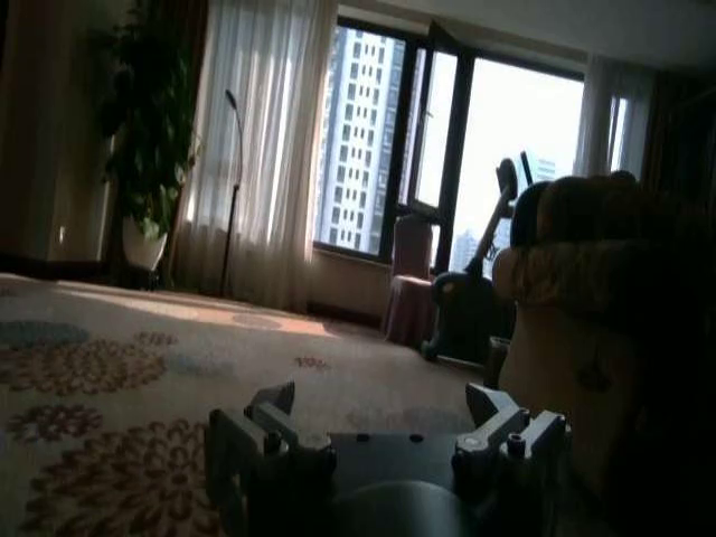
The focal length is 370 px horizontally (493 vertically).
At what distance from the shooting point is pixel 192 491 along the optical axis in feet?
2.794

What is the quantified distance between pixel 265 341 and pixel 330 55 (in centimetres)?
231.8

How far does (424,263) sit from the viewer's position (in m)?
3.570

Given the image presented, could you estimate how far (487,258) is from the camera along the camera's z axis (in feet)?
9.800

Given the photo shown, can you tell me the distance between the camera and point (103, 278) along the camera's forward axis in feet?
9.607

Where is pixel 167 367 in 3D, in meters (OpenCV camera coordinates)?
(-0.811, 0.296, 1.512)

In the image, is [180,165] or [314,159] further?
[314,159]

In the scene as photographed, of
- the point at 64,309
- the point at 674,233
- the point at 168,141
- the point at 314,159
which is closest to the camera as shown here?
the point at 674,233

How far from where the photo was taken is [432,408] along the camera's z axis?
1.704 meters

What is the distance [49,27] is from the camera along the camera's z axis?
8.219 feet

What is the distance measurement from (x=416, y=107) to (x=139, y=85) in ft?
8.167

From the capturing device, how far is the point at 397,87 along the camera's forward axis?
378.0 centimetres

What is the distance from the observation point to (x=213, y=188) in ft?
11.596

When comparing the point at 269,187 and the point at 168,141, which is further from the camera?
the point at 269,187

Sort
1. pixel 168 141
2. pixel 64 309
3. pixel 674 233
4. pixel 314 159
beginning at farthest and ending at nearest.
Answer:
pixel 314 159, pixel 168 141, pixel 64 309, pixel 674 233

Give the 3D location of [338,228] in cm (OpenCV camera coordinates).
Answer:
(-24.1, -34.2, 376.5)

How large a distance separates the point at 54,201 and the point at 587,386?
10.678 ft

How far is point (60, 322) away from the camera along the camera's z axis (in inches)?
68.84

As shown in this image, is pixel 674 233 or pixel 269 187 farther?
pixel 269 187

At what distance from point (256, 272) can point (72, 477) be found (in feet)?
8.938

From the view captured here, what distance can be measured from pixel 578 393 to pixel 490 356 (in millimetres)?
884

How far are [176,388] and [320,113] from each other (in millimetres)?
2642

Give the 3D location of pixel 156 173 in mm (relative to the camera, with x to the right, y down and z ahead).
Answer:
(-1562, -563, 2754)
